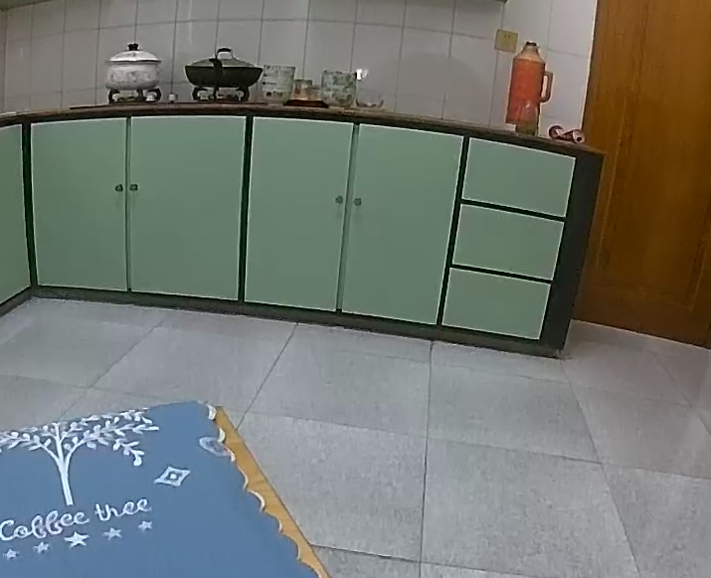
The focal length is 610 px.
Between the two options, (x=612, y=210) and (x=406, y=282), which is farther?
(x=612, y=210)

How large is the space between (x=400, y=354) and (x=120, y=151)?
50.07 inches

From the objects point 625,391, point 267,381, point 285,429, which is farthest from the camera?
point 625,391

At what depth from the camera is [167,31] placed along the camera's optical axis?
2.50m

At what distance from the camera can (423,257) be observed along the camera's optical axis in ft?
6.97

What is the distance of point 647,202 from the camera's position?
8.151 ft

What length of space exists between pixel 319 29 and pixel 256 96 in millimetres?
454

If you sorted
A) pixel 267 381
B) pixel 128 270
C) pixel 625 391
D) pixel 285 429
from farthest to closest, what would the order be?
pixel 128 270 > pixel 625 391 > pixel 267 381 > pixel 285 429

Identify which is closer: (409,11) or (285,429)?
(285,429)

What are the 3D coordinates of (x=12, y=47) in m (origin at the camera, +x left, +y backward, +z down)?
(1.679, -2.573, -1.323)

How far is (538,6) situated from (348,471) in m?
2.04

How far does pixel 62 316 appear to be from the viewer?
7.120ft

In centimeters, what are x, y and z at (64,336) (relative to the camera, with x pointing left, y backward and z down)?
(103.0, -199.0, 13.1)

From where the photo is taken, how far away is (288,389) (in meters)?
1.76

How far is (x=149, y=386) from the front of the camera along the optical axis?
1.71 meters

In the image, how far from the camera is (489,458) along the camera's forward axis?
58.94 inches

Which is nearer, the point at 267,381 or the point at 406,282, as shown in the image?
the point at 267,381

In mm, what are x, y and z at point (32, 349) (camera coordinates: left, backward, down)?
(1099, -1871, 161)

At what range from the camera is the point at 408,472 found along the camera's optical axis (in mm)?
1409

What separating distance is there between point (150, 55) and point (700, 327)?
271.8 centimetres

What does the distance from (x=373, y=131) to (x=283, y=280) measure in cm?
62.5

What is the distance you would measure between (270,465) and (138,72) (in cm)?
171.6

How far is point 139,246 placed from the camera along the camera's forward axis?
224.5 cm
